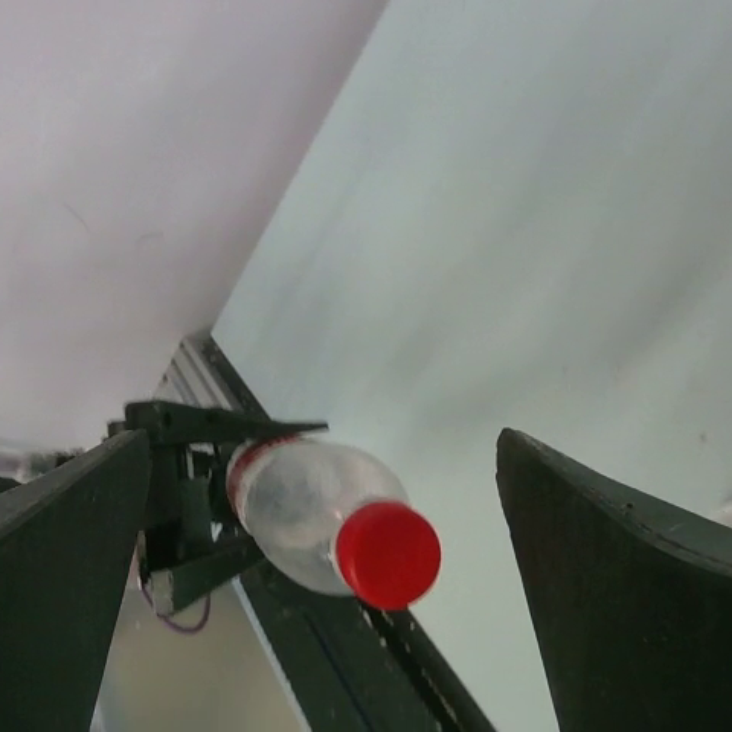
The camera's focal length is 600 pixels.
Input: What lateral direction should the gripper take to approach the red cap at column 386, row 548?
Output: right
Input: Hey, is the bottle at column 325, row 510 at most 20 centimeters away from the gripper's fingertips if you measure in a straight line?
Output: yes
